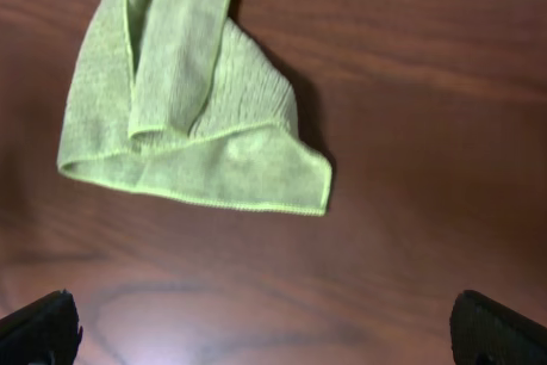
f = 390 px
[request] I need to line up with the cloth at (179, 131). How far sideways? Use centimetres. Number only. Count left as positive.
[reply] 5.9
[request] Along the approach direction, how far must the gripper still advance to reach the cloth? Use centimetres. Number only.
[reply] 19.9
